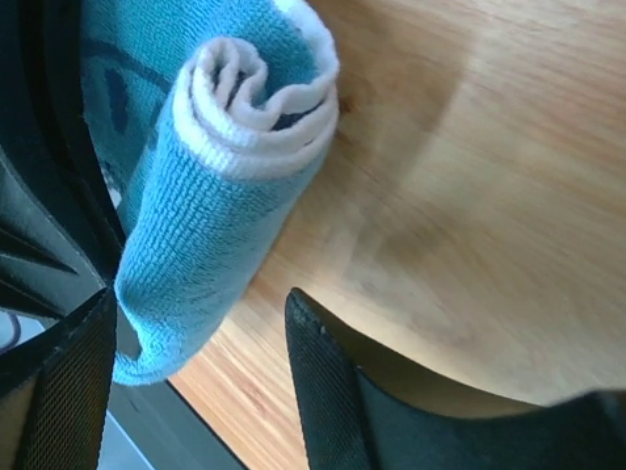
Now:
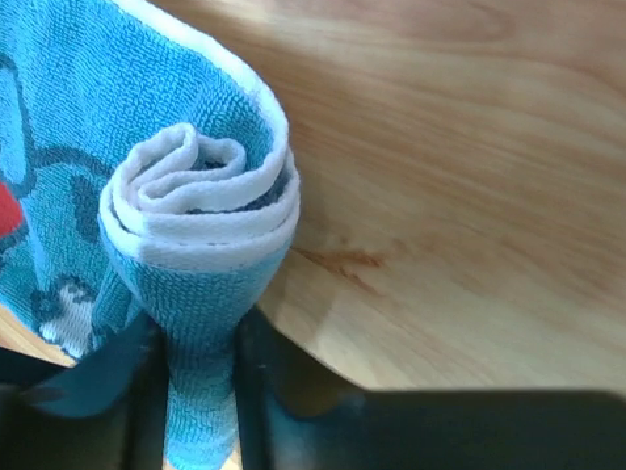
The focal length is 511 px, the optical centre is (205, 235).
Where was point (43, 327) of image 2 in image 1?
hidden
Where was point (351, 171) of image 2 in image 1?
[326, 10]
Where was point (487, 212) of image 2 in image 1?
[443, 41]
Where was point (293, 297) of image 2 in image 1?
hidden
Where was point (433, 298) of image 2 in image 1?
[396, 141]
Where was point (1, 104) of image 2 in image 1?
out of view
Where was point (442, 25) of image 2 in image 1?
out of view
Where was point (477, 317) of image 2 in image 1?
[433, 157]
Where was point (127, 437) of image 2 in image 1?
on the gripper
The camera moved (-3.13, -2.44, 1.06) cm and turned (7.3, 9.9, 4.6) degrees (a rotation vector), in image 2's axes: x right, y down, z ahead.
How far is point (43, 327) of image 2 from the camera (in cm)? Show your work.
Same point in image 1: hidden, so can't triangulate
Depth ≈ 19.2 cm
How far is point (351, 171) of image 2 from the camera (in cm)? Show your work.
Same point in image 1: (326, 10)
Lens distortion: small
Corrected for the turn = (326, 10) rotated by (-7.3, -9.9, -4.6) degrees = (218, 83)
Parallax in x = 218 - 351 = -133 px
Pixels from centre = 218 - 205 = 13 px
Depth = (focal length * move right - pixels from centre * move ahead) / parallax = (511 * (-3.13) - 13 * 1.06) / (-133) = (-1599.43 - 13.78) / (-133) = -1613.21 / (-133) = 12.1 cm
